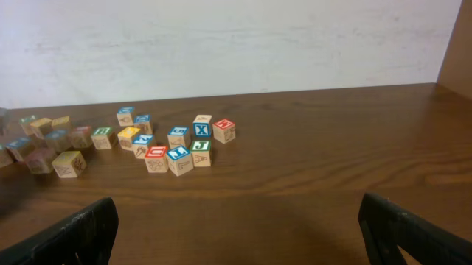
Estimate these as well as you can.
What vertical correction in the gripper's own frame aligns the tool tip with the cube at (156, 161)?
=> down 4.8 in
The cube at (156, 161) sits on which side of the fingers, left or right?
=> left
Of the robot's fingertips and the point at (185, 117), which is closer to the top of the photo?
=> the point at (185, 117)
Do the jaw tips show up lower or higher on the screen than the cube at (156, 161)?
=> lower
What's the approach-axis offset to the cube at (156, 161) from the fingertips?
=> roughly 9.4 in
